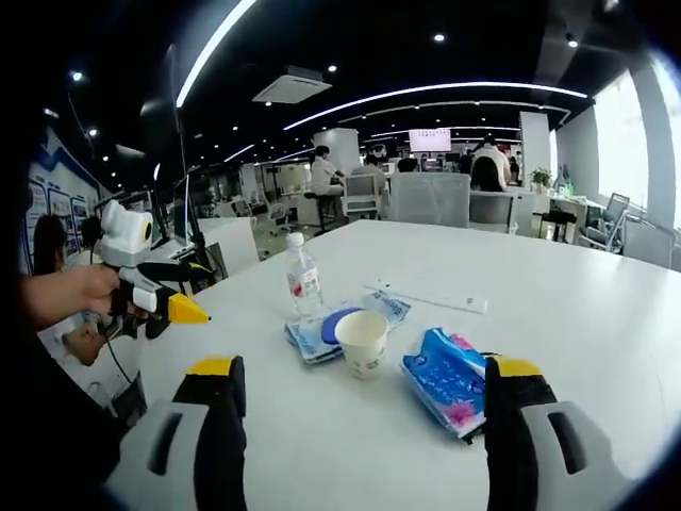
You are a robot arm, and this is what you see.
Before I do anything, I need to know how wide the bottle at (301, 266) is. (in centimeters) 6.0 centimeters
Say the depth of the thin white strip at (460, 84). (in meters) 2.709 meters
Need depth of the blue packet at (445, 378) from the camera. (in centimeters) 23.3 centimeters
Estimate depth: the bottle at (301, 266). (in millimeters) 409 millimeters
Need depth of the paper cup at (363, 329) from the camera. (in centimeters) 31.7 centimeters
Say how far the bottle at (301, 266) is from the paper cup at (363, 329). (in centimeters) 17.1 centimeters
